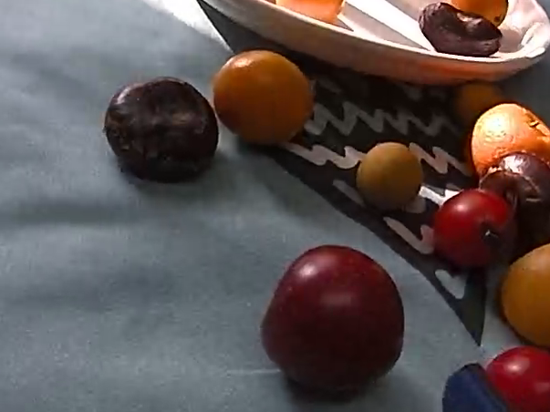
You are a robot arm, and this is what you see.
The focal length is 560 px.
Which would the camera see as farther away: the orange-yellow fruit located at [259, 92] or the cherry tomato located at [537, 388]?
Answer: the orange-yellow fruit
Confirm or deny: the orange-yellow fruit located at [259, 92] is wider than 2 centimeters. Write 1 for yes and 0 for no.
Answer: 1
